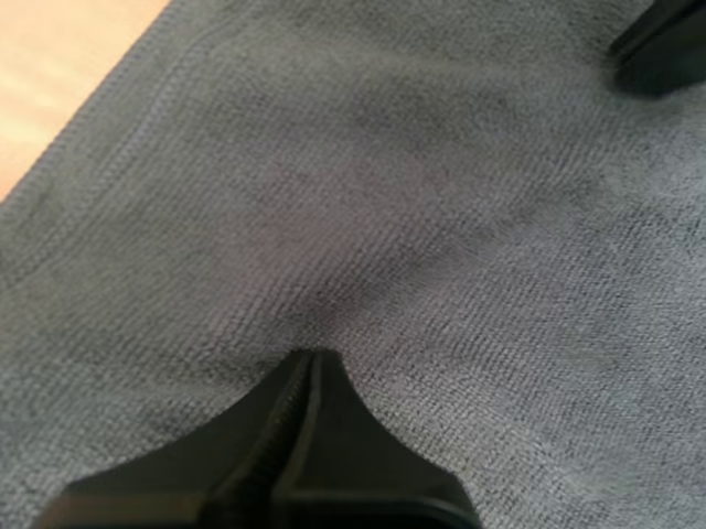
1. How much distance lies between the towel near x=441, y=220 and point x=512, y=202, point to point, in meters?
About 0.026 m.
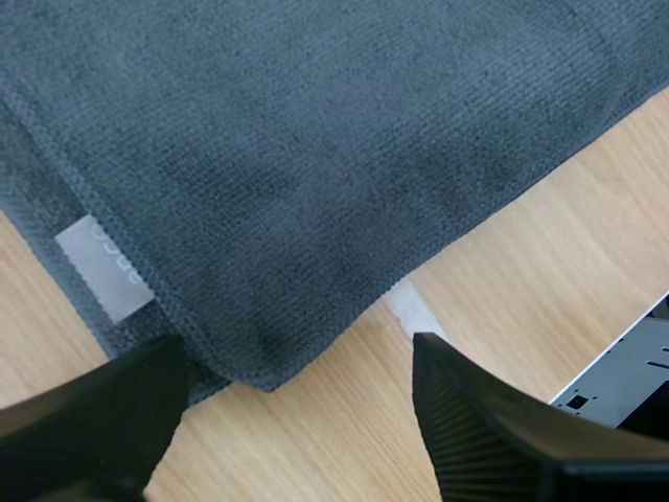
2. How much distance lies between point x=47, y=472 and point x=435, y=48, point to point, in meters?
About 0.150 m.
